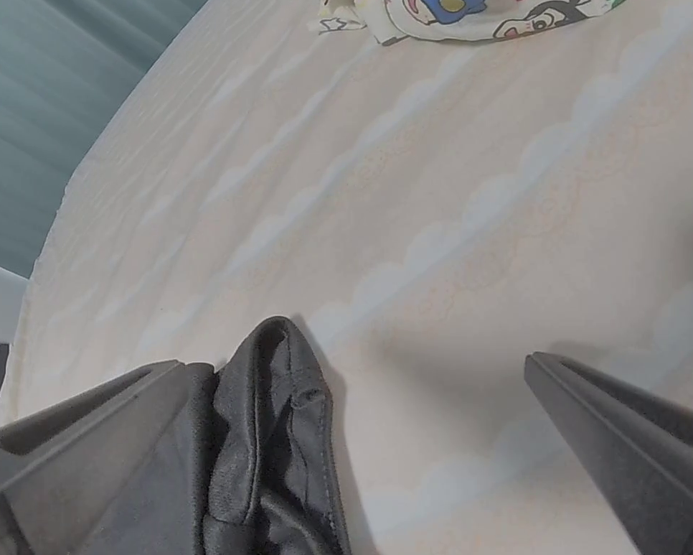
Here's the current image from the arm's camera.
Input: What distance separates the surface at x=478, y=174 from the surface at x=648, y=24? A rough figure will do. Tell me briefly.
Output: Best guess: 4 inches.
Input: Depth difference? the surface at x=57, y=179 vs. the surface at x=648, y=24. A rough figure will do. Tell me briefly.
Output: The surface at x=57, y=179 is farther by 56 inches.
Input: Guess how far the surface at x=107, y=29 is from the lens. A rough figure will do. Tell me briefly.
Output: Maybe 41 inches.
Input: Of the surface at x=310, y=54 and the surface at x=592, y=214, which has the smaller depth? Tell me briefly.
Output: The surface at x=592, y=214, by the look of it.
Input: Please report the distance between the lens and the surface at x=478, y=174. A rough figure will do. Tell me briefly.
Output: I'd estimate 5 inches.
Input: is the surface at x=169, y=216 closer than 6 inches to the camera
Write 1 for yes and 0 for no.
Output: 0
